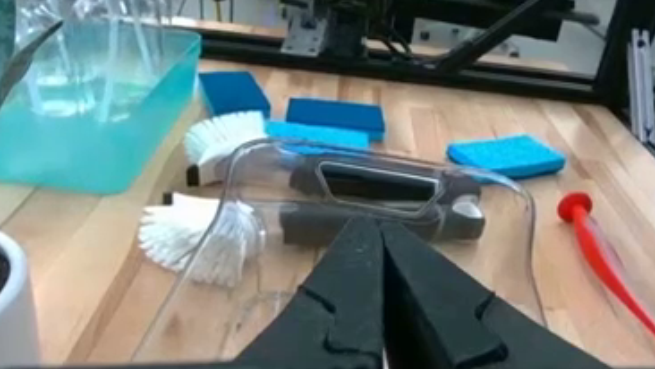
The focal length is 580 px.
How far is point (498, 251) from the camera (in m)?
0.463
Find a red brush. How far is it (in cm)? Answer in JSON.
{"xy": [575, 205], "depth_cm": 51.2}
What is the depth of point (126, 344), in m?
0.356
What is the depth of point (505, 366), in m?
0.058
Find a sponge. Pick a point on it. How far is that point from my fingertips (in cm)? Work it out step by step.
Where the fingertips would meet: at (386, 246), depth ≈ 11.0 cm
Sponge: at (233, 94), depth ≈ 64.5 cm
Forward = object depth - fingertip depth = 64.5 - 11.0 = 53.5 cm
Right of the fingertips ≈ -12.0 cm
Down from the fingertips ≈ -7.5 cm
Total distance = √(forward² + right² + down²) = √(53.5² + (-12.0)² + (-7.5)²) = 55.3 cm
